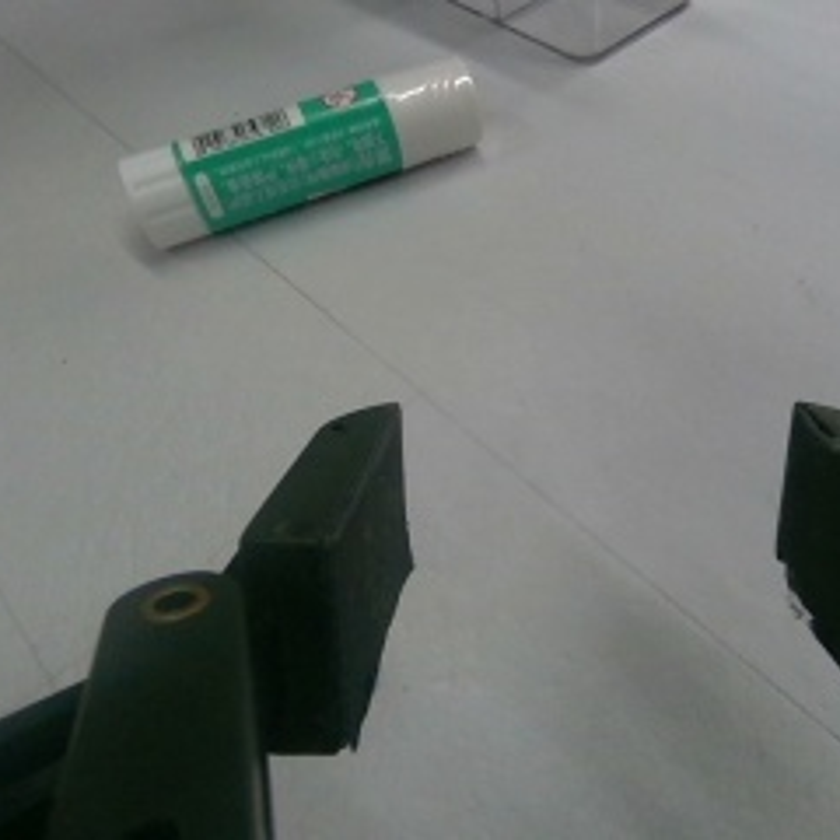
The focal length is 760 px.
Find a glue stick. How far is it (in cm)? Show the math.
Pixel: (225, 176)
Edge pixels: (134, 207), (473, 97)
Apparent size = √((473 - 134)² + (207 - 97)²) = 356 px
Actual size ≈ 9.5 cm
Distance from the camera = focal length · actual size / apparent size = 760 · 9.5 / 356 = 20.3 cm
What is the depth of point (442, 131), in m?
0.21
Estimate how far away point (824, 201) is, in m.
0.21
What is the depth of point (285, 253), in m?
0.21
